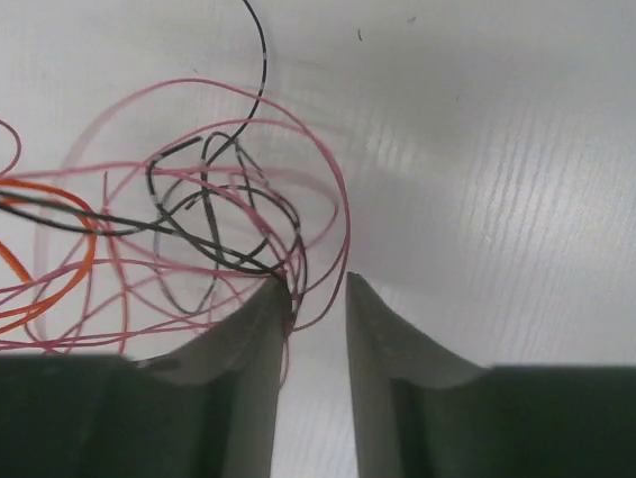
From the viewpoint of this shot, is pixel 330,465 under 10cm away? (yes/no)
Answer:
No.
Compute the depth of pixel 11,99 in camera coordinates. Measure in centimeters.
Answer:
24.2cm.
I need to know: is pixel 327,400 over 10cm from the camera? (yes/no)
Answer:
Yes.
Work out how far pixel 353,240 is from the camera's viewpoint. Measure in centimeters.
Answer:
21.1cm.
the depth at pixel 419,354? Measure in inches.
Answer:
3.2in.
